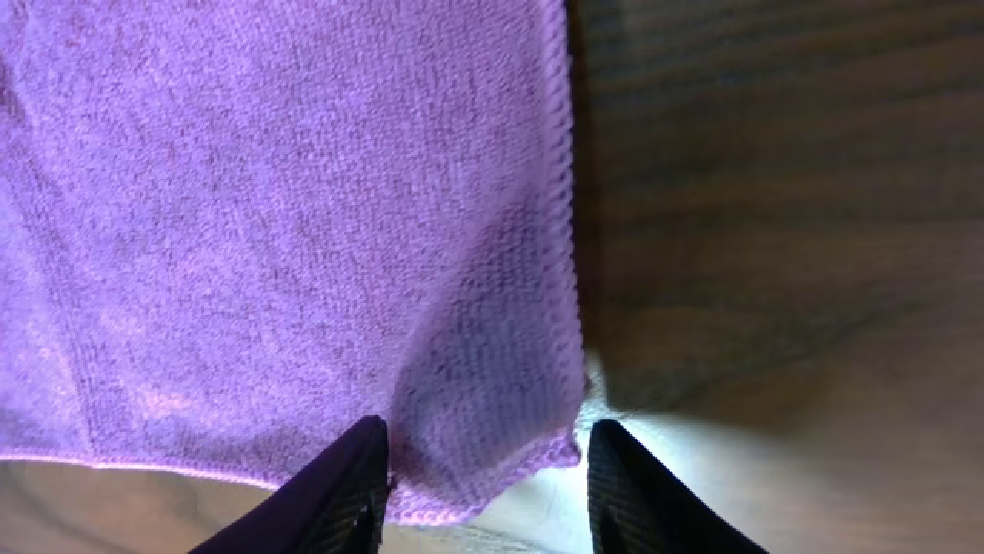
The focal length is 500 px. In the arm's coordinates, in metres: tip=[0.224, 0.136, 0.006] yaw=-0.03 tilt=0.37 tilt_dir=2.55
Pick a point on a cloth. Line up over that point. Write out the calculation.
Cloth: at (285, 162)
Spot straight below the gripper: (492, 447)
Error right in the image ~ -0.053 m
Error up in the image ~ 0.054 m
Image right, in the arm's axes = (cos(yaw), sin(yaw)) = (cos(-0.03), sin(-0.03)) = (1.000, -0.030)
Image up, in the arm's axes = (-sin(yaw), cos(yaw)) = (0.030, 1.000)
Move = error right * image right + error up * image up = -0.053 * (1.000, -0.030) + 0.054 * (0.030, 1.000) = (-0.051, 0.056) m
New position = tip + move = (0.224, 0.136) + (-0.051, 0.056) = (0.173, 0.192) m
Length of the move = sqrt((-0.051)**2 + 0.056**2) = 0.076 m
Lined up to begin with (within 0.02 m)? 0.076 >= 0.02, so no
